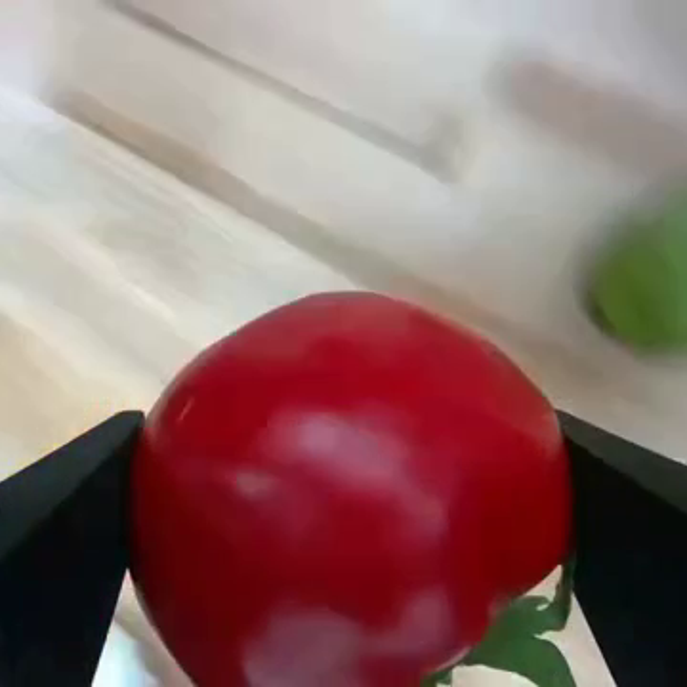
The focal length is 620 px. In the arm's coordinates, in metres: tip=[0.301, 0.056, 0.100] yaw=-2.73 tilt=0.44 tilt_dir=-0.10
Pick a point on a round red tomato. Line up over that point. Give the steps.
Round red tomato: pixel (346, 487)
Spot straight below the gripper: (352, 443)
Offset right in the image ≈ 0.010 m
Offset up in the image ≈ 0.006 m, after correcting for the viewing angle (in raw pixels, the point is below the landing spot)
Image right, in the arm's axes = (cos(yaw), sin(yaw)) = (cos(-2.73), sin(-2.73)) = (-0.916, -0.400)
Image up, in the arm's axes = (-sin(yaw), cos(yaw)) = (0.400, -0.916)
Move = offset right × image right + offset up × image up = 0.010 × (-0.916, -0.400) + 0.006 × (0.400, -0.916) = (-0.007, -0.009) m
New position = tip + move = (0.301, 0.056) + (-0.007, -0.009) = (0.294, 0.047) m
Length of the move = √((-0.007)² + (-0.009)²) = 0.011 m
Lined up already (within 0.02 m)? 0.011 < 0.02, so yes
